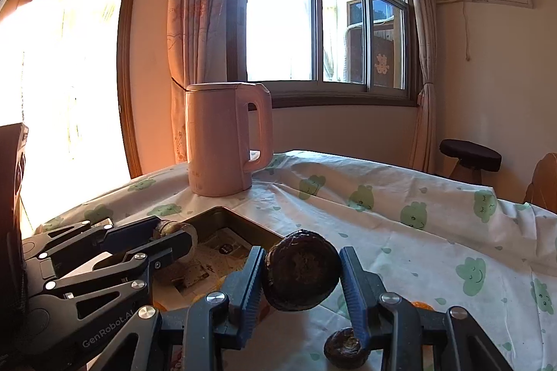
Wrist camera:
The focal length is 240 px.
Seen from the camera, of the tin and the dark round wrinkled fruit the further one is the tin.
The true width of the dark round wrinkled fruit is four centimetres.
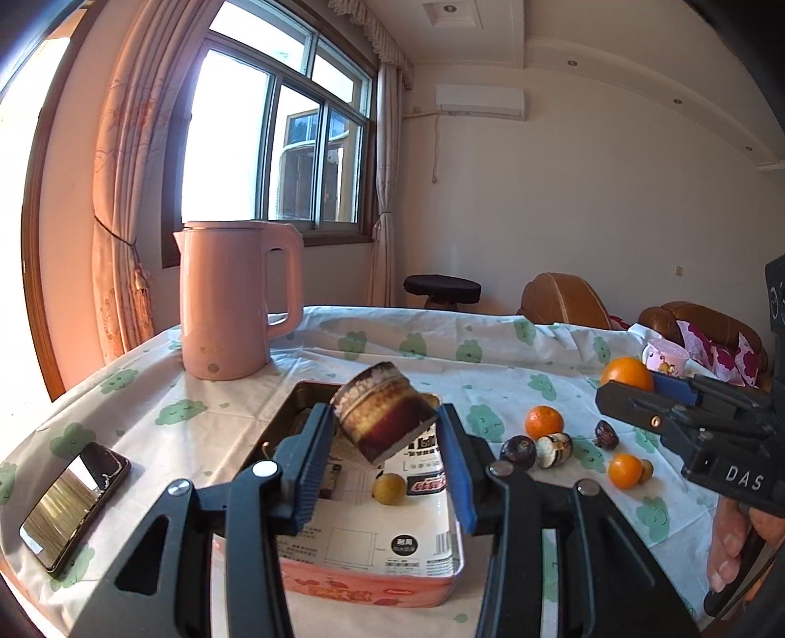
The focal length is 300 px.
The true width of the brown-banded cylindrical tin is three centimetres.
